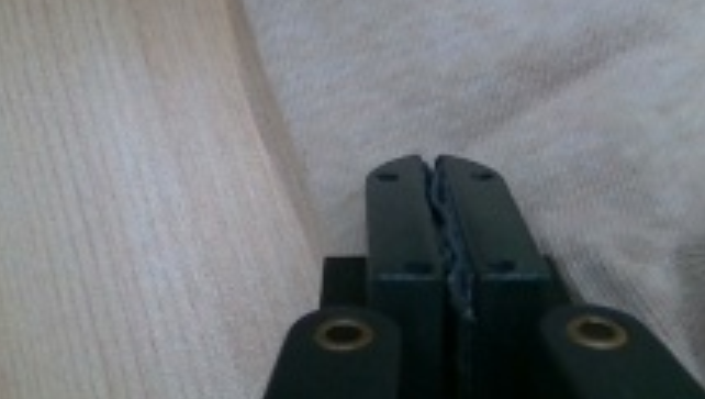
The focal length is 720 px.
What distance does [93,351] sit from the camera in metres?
0.118

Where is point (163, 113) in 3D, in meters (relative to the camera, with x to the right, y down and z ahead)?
(-0.034, -0.015, 0.128)

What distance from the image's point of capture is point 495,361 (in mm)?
68

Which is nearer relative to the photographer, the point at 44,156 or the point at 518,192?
the point at 518,192

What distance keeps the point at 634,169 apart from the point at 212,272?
0.070m

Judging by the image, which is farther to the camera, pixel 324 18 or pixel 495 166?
pixel 324 18

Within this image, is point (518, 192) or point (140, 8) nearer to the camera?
point (518, 192)

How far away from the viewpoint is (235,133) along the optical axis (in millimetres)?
125

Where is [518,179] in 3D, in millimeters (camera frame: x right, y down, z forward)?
(25, -3, 106)

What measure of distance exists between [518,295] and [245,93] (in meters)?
0.075

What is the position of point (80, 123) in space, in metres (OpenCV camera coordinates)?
(-0.049, -0.014, 0.130)

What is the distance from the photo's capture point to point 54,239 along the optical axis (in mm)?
125

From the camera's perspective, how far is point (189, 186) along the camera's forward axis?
0.124 m

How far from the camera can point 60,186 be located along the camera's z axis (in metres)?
0.127

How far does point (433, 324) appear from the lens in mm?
68

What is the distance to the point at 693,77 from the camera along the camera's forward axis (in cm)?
11.7

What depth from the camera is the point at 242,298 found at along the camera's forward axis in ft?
0.384

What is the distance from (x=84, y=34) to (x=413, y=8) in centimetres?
6.2

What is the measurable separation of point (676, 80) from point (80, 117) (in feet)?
0.342

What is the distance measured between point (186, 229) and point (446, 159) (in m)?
0.052

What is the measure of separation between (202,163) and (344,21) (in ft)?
0.117
